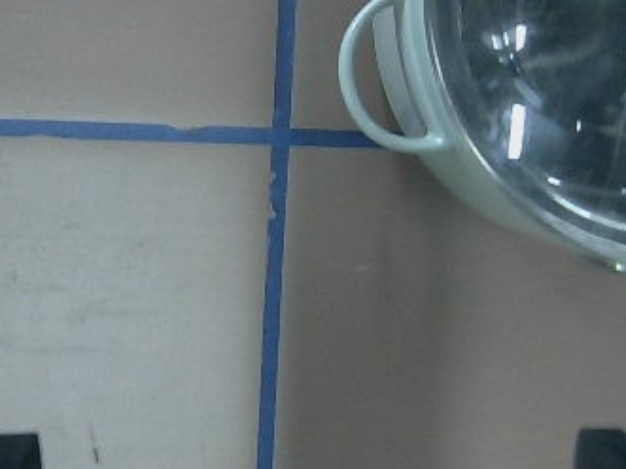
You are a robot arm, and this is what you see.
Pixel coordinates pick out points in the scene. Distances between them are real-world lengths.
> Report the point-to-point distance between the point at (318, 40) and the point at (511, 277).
17.6 cm.
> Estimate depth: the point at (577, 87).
45.5 cm.
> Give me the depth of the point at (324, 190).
50.8 cm.
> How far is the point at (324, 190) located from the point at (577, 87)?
14.4 cm.
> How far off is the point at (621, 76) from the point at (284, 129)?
17.6 cm.
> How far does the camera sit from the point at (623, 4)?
44.8 cm.
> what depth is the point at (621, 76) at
45.3 cm.
